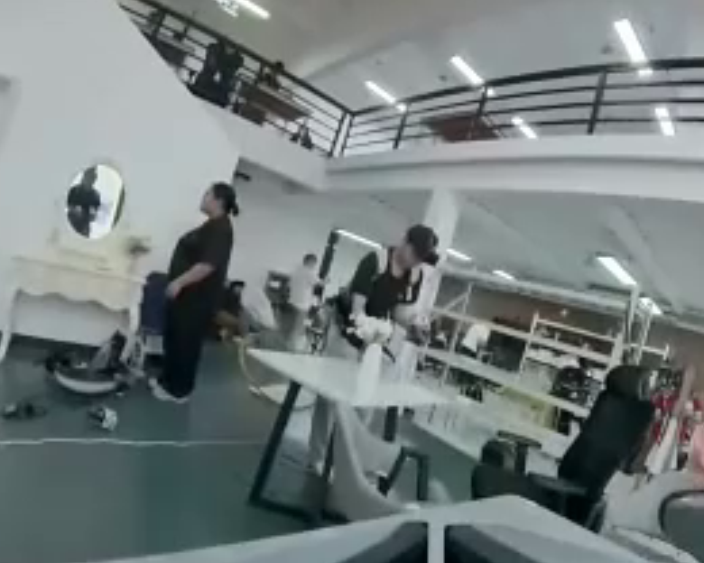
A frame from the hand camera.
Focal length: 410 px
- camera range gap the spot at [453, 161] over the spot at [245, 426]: 1.1 m
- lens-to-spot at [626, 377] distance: 1.5 m
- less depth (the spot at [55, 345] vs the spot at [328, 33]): the spot at [55, 345]
